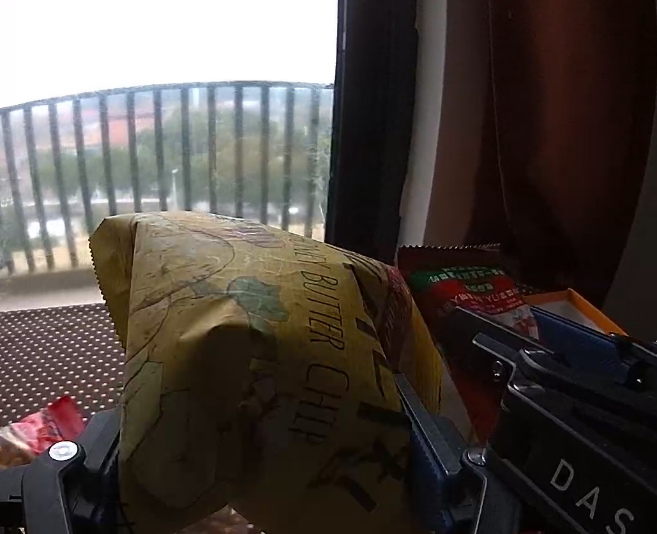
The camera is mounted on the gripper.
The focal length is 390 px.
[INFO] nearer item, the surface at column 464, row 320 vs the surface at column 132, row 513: surface at column 132, row 513
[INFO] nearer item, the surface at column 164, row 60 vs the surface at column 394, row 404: surface at column 394, row 404
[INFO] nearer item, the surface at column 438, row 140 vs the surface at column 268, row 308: surface at column 268, row 308
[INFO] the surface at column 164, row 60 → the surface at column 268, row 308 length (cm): 60.5
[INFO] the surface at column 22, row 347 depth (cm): 34.7
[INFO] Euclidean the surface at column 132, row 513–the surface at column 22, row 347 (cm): 42.3
